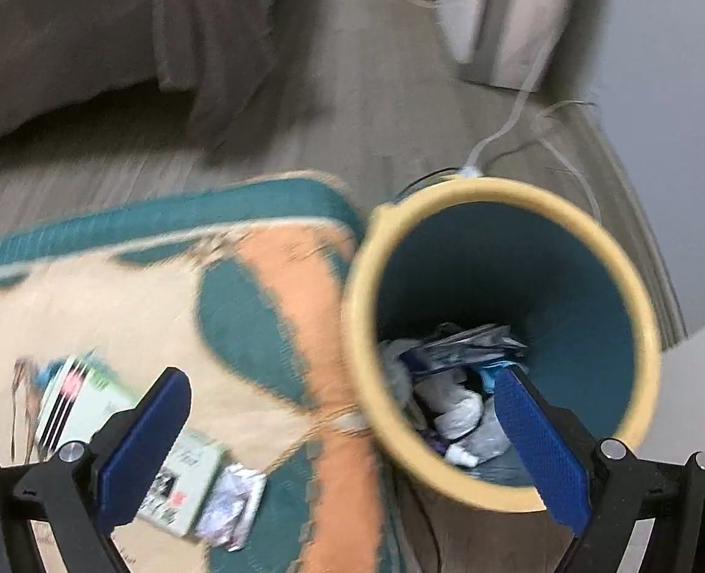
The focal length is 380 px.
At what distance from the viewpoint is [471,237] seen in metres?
0.330

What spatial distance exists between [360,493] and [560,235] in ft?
0.888

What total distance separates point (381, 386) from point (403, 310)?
196 millimetres

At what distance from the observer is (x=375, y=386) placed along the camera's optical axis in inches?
8.51

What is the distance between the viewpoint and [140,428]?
0.249 ft

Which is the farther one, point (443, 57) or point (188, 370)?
point (443, 57)

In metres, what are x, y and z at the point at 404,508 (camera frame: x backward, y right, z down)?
(-0.409, 0.066, 0.277)

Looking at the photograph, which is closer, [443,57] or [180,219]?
[180,219]

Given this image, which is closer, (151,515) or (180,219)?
(151,515)

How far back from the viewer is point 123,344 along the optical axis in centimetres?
26.1

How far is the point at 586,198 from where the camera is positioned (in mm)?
652

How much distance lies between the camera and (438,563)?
37.3cm

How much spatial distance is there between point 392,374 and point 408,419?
2.57 inches

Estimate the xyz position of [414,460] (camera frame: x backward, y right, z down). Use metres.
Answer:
(-0.196, 0.035, 0.099)

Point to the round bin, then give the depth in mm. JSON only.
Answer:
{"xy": [636, 309], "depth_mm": 254}

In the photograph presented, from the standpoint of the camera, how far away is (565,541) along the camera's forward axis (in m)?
0.371

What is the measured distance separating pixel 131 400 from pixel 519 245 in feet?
1.133

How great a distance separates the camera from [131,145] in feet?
2.296
